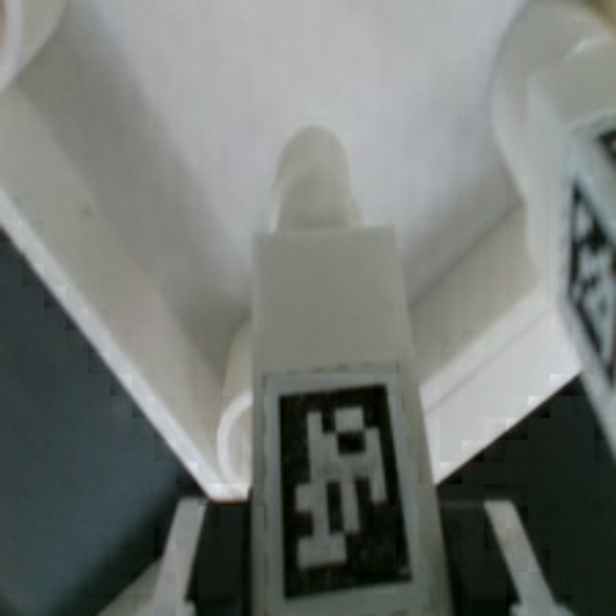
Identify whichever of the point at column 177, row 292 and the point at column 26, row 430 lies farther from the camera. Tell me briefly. the point at column 26, row 430
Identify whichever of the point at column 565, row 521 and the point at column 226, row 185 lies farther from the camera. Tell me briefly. the point at column 565, row 521
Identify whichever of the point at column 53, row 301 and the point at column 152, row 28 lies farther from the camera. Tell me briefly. the point at column 53, row 301
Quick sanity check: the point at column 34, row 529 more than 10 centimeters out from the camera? yes
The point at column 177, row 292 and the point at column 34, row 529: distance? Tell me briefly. approx 12.0 centimeters
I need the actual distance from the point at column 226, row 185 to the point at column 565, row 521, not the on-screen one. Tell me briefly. Close to 19.1 centimeters.
